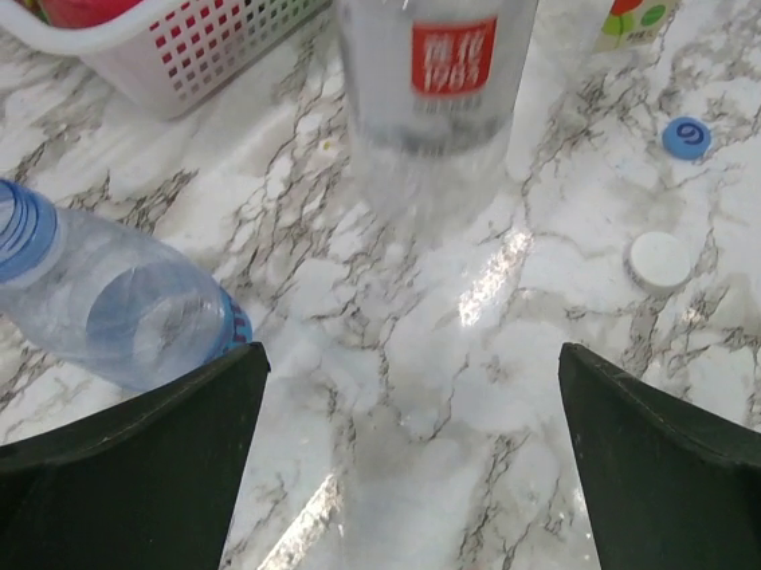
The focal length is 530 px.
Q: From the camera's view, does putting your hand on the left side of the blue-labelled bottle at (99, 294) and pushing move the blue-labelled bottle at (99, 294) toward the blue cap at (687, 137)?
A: Yes.
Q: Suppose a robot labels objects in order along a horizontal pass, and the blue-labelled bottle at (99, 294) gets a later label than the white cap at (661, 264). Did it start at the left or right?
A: Right.
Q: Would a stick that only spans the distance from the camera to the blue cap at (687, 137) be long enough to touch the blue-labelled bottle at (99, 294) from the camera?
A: Yes.
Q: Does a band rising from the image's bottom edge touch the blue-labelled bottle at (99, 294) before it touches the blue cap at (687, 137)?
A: Yes.
